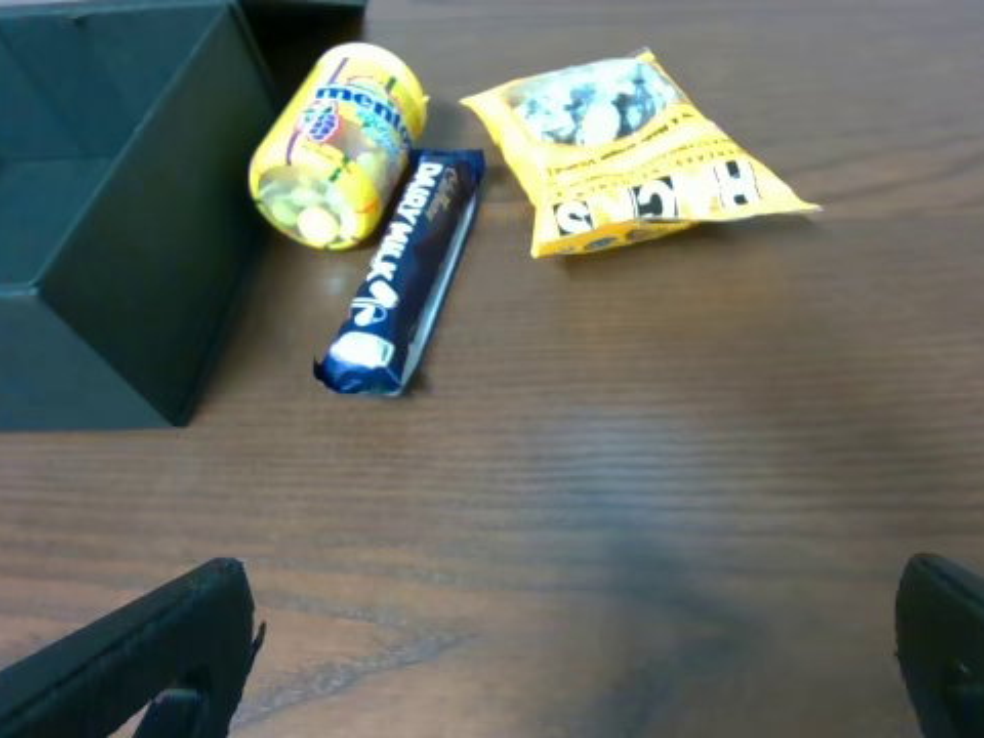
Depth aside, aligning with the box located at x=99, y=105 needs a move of 24.1 centimetres to the left and 5.2 centimetres up.
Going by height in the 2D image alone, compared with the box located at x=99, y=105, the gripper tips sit lower.
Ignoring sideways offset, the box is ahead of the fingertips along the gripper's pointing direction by 29.0 centimetres.
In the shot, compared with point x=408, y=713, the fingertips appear higher.
